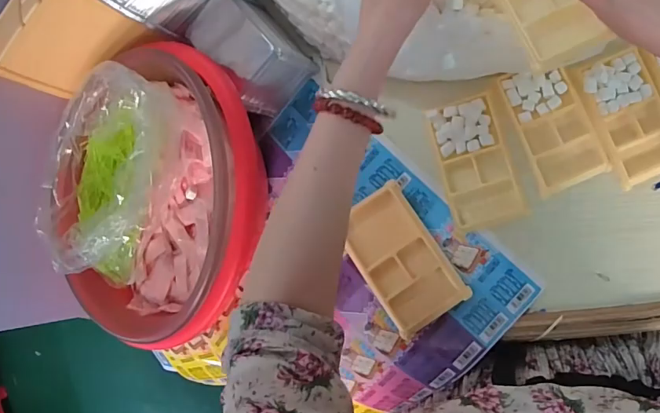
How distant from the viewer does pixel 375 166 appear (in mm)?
511

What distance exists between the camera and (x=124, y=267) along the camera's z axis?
51.2 cm

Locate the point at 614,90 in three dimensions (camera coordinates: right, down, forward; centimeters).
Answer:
(27.6, -11.7, 40.5)

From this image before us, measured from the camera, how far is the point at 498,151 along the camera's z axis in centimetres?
45.8

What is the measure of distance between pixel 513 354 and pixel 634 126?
264 millimetres

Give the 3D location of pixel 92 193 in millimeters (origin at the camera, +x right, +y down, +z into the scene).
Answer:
(-294, -11, 533)

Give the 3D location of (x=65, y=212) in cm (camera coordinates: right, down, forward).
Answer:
(-32.1, 1.1, 51.0)

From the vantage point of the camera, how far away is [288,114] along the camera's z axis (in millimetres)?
559

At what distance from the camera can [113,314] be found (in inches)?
19.66

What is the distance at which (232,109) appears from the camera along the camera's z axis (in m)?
0.46

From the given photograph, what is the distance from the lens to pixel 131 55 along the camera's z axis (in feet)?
1.64

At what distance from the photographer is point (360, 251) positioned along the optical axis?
476 millimetres

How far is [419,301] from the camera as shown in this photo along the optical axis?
0.45 metres

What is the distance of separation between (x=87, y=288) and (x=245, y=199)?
258 mm

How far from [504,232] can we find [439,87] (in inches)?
6.48

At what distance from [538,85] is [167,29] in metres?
0.44

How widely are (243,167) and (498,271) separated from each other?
0.884 feet

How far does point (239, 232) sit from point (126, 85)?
0.18m
